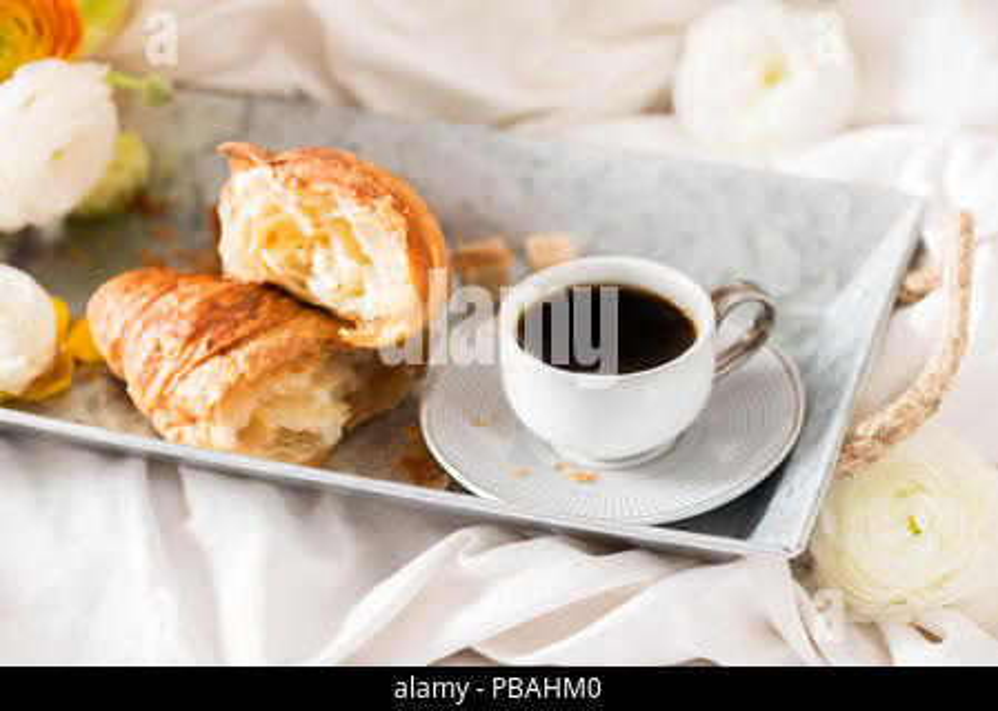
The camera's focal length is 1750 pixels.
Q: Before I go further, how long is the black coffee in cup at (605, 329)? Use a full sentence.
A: The estimate for the length of the black coffee in cup at (605, 329) is 5.8 centimetres.
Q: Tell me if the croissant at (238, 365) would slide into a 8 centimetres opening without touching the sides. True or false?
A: True
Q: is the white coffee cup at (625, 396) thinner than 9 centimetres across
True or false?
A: True
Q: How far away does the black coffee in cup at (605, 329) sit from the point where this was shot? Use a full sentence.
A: The scene depth at the black coffee in cup at (605, 329) is 57.3 centimetres.
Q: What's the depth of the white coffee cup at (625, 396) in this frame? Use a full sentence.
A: The depth of the white coffee cup at (625, 396) is 54.6 centimetres.
